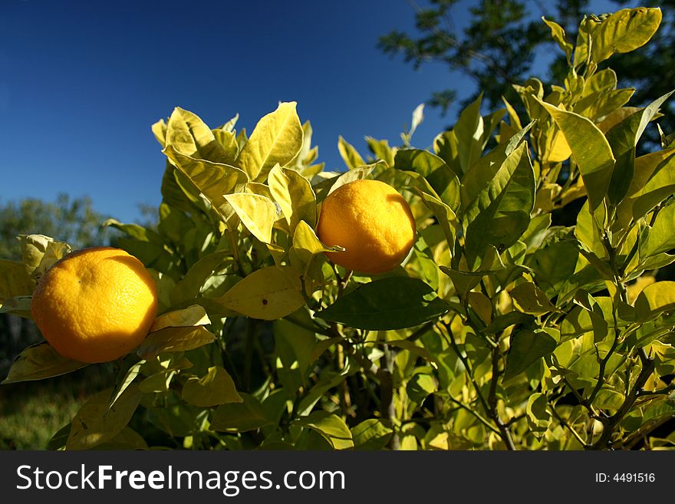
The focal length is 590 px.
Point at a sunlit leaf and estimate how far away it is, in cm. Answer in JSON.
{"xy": [386, 304], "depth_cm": 39.4}
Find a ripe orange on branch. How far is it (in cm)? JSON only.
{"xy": [95, 304], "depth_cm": 36.7}
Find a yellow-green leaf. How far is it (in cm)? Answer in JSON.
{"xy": [586, 151], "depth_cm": 35.7}
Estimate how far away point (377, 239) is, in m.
0.38
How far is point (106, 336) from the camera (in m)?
0.37
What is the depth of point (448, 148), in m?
0.54
